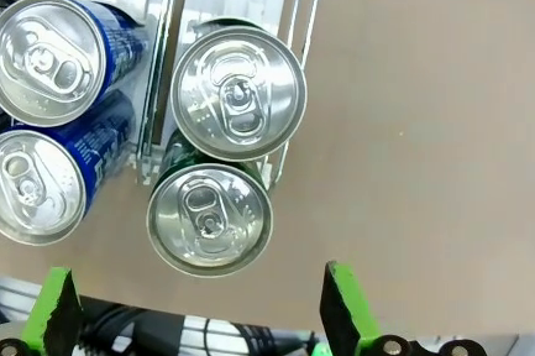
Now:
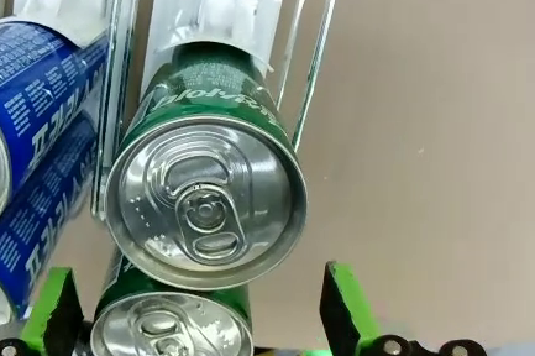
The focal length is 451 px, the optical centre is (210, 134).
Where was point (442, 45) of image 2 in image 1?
[412, 43]
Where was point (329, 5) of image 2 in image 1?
[319, 11]
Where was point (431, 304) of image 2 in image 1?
[425, 284]
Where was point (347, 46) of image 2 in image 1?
[335, 44]
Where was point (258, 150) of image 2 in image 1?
[273, 54]
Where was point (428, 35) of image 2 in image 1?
[399, 35]
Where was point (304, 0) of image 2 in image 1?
[300, 8]
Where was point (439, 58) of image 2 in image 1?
[410, 54]
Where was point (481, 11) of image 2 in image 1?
[442, 15]
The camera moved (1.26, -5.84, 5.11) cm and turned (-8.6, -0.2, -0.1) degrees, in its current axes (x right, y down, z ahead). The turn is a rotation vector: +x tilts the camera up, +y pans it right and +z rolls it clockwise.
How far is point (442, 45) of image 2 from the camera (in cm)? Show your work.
Match in image 1: (412, 43)
Lens distortion: too large to triangulate
Estimated depth ≈ 23.6 cm
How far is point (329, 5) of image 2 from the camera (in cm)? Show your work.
Match in image 1: (319, 11)
Lens distortion: too large to triangulate
Estimated depth ≈ 22.8 cm
